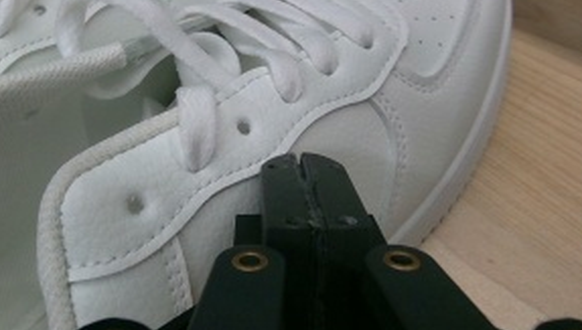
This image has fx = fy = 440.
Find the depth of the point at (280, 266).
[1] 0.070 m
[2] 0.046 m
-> 1
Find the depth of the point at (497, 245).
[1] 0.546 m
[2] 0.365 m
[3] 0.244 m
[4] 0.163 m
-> 4
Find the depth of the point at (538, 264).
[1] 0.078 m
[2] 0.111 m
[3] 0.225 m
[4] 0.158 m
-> 4
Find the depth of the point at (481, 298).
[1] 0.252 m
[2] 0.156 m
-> 2
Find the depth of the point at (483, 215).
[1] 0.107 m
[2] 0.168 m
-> 2
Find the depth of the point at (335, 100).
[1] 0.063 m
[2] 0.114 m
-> 2
